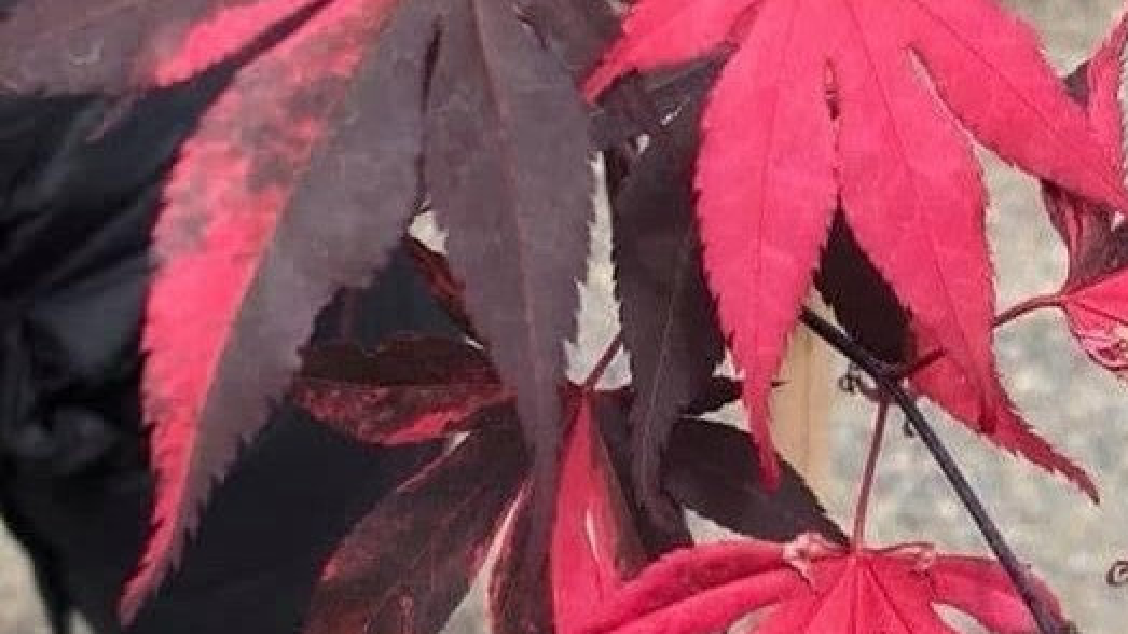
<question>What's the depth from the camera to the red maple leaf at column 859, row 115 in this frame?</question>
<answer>Maybe 35.4 centimetres.</answer>
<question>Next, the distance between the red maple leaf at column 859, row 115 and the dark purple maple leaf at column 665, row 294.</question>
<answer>3.1 centimetres</answer>
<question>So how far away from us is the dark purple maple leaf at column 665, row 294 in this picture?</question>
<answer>That's 35.9 centimetres.</answer>
